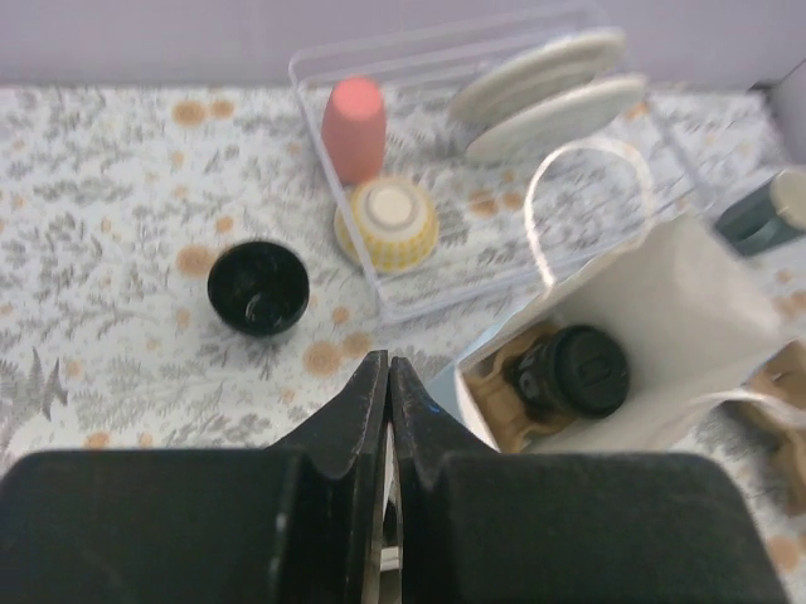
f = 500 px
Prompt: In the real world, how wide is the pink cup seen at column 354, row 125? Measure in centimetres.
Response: around 6.6 cm

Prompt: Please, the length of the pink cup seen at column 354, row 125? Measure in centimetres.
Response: around 11.5 cm

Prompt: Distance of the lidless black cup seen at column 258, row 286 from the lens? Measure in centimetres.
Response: around 51.2 cm

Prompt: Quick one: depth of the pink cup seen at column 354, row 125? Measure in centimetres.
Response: around 50.1 cm

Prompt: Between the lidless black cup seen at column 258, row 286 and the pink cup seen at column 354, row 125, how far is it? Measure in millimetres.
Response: around 192 mm

